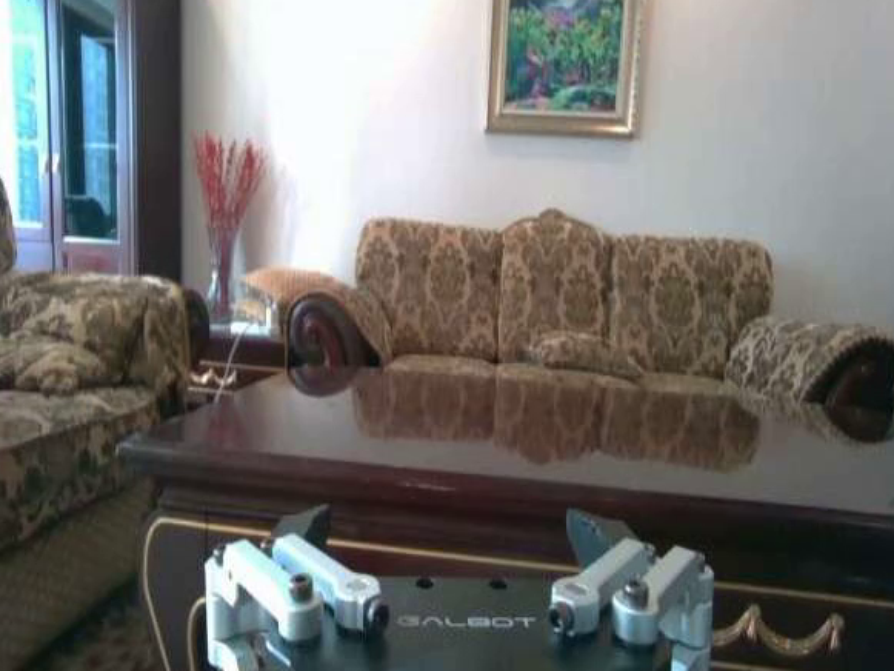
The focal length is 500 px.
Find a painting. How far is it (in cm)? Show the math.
Pixel: (567, 39)
Endpoints: (493, 52), (637, 60)
Span in pixels = sqrt((637 - 493)**2 + (60 - 52)**2) = 144 px
Physical span ~ 76.9 cm
Depth = focal length * physical span / span in pixels = 500 * 76.9 / 144 = 267.0 cm
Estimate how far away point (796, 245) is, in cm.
264.4
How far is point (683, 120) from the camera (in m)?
2.665
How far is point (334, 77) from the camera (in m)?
2.836
